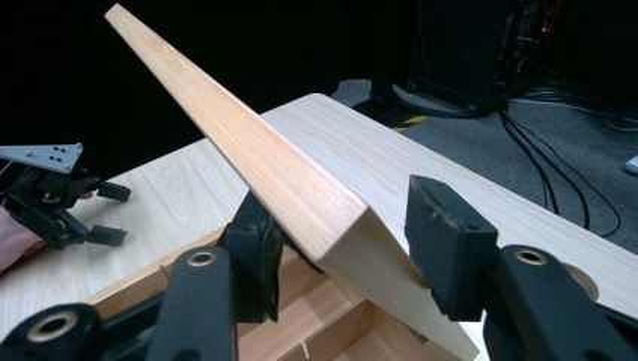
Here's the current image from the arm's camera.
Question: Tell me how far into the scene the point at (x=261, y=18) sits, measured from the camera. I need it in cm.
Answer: 124.1 centimetres.

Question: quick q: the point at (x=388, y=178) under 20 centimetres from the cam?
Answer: No.

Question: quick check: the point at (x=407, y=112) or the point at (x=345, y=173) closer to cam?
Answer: The point at (x=345, y=173).

